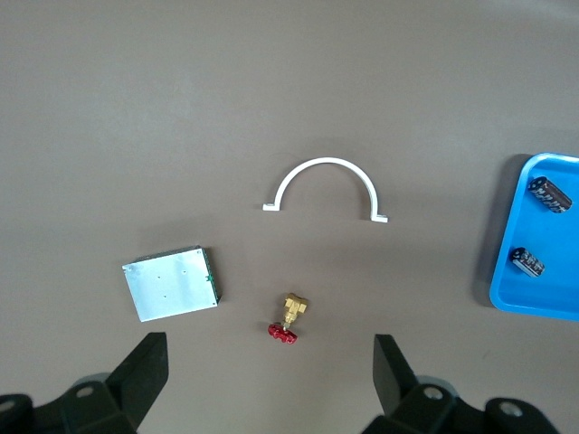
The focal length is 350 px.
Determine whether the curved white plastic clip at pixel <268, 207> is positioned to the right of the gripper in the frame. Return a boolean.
False
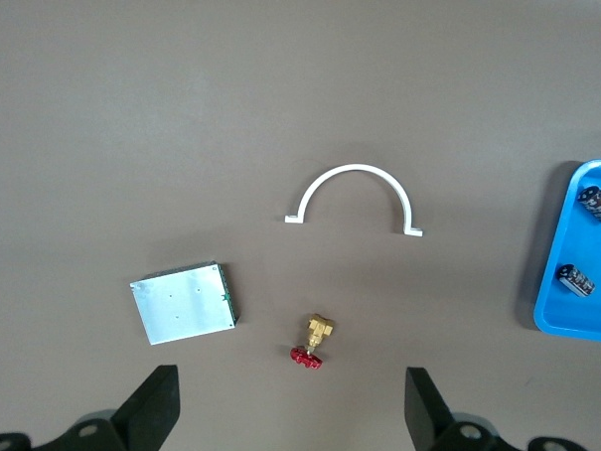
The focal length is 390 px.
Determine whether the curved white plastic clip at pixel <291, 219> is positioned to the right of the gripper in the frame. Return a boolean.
False
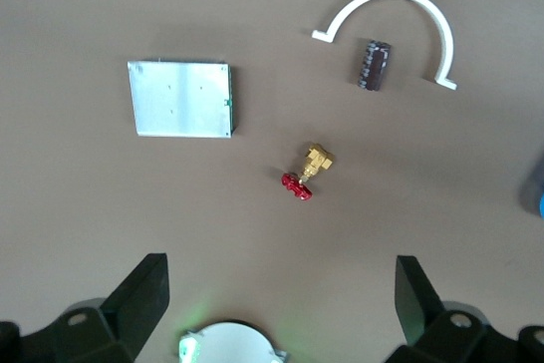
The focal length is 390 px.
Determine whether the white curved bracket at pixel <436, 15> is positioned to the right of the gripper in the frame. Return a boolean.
True
